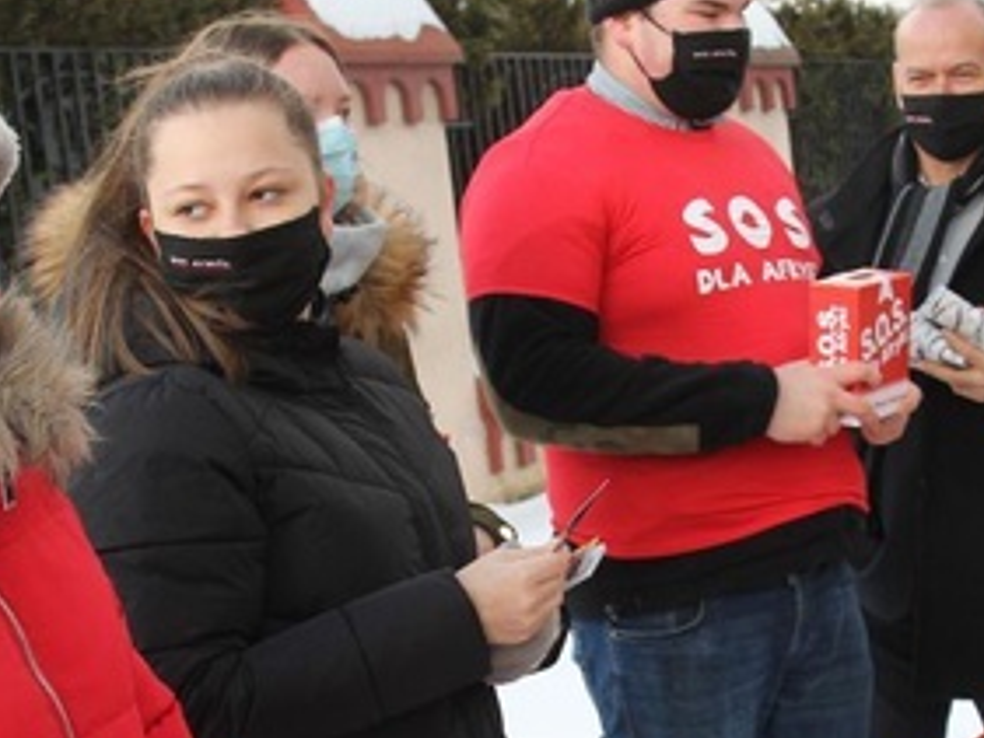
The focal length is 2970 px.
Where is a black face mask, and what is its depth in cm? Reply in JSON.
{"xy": [253, 267], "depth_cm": 263.8}
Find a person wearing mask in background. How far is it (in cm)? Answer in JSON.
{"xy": [299, 526], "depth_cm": 265.2}
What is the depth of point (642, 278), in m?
3.448
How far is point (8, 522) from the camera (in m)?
2.114
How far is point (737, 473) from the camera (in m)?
3.466
